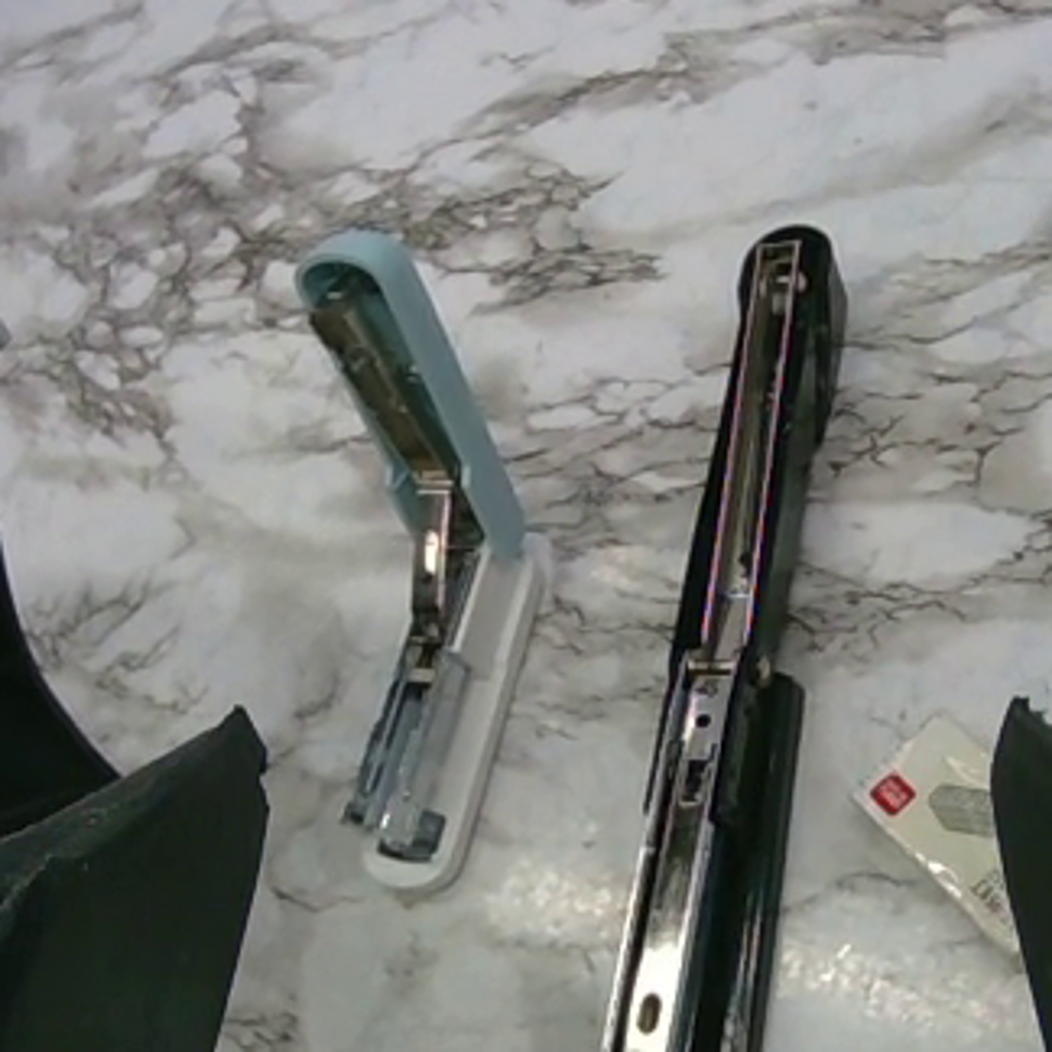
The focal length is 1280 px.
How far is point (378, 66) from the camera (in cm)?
55.6
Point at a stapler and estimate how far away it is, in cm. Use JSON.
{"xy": [478, 566], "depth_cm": 36.4}
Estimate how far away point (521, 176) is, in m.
0.483
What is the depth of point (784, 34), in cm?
46.5
